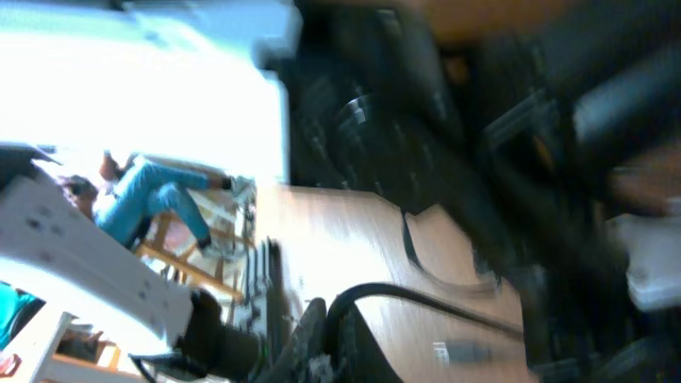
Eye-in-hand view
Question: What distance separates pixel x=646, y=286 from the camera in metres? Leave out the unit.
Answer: 0.150

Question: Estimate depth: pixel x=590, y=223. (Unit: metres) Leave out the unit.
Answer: 0.152

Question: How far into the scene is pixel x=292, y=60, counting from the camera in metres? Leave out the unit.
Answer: 0.108

